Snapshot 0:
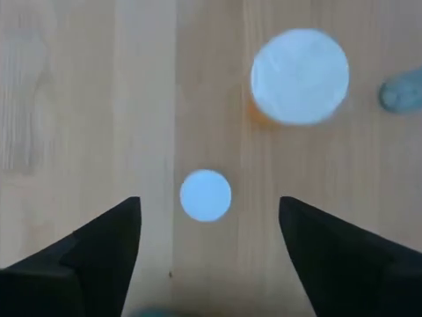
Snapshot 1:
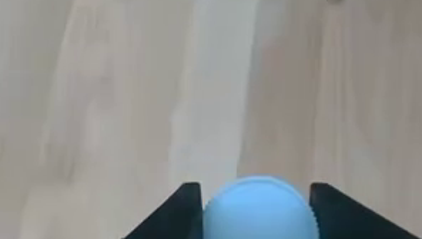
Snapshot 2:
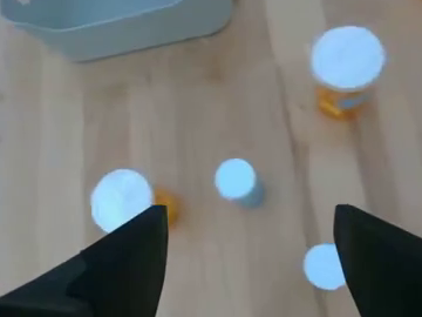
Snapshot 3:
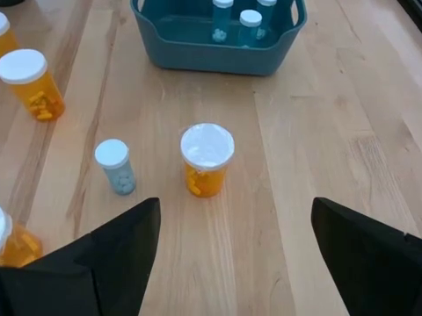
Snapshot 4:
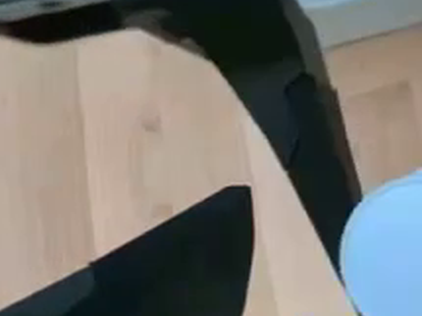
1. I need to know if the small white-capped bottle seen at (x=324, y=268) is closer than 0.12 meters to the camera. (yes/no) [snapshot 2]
No
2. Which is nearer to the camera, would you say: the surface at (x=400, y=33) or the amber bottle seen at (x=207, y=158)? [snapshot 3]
amber bottle seen at (x=207, y=158)
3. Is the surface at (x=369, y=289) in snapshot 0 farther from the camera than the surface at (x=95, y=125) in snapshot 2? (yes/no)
No
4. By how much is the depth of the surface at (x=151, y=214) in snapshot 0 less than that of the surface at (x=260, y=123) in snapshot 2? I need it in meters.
0.111
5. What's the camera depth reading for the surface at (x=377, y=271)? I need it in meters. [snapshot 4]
0.099
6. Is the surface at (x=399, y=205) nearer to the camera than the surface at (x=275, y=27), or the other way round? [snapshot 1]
surface at (x=399, y=205)
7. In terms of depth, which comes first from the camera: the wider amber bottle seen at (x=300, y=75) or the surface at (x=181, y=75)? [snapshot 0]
wider amber bottle seen at (x=300, y=75)
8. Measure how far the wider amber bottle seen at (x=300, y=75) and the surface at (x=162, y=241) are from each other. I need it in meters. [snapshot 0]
0.143
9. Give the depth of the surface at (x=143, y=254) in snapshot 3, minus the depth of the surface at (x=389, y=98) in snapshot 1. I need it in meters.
-0.212
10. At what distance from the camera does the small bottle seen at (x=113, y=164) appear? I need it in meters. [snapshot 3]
0.226
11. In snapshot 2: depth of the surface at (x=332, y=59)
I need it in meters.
0.245
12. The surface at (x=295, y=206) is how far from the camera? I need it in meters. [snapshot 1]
0.098
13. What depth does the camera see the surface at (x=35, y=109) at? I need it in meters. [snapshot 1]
0.330
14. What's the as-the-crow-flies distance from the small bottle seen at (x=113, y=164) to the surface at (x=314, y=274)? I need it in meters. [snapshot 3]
0.197
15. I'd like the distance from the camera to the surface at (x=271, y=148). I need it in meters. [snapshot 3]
0.321
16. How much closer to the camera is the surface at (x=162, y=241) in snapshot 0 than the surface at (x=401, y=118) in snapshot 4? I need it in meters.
0.117
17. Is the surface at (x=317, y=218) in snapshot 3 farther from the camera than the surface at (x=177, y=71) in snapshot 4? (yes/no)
No
